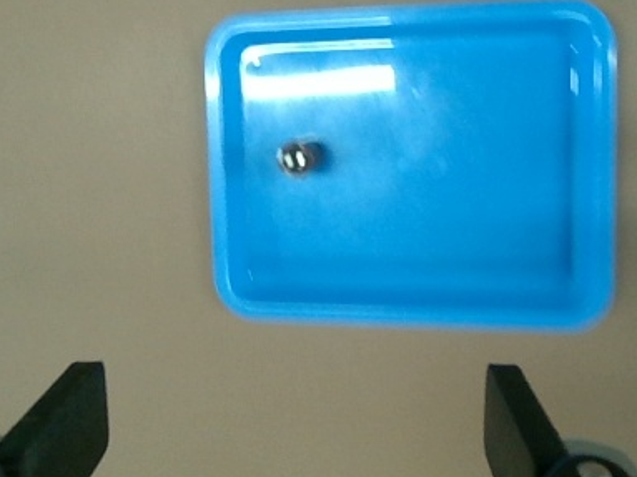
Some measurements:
Compute the distance from the fingertips to the capacitor at x=301, y=158.
=> 374 millimetres
